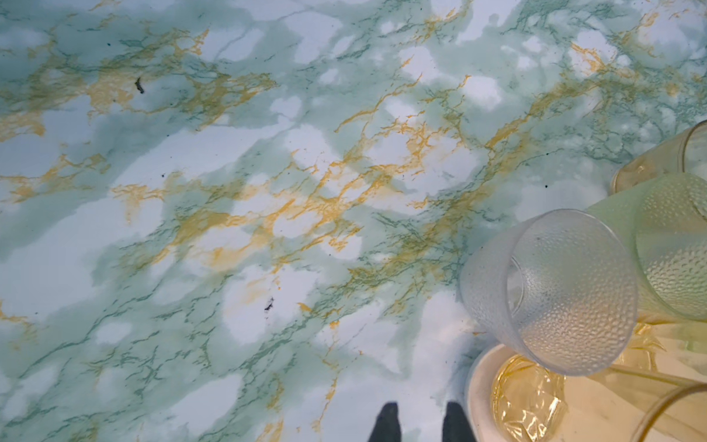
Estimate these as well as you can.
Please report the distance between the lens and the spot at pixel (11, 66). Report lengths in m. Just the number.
0.267
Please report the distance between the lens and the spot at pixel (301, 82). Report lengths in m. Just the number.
0.286
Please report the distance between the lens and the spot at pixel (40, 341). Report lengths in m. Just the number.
0.252
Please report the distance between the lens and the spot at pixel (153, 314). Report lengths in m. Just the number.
0.259
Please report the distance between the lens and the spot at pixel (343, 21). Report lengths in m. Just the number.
0.295
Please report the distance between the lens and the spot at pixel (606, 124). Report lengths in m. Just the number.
0.311
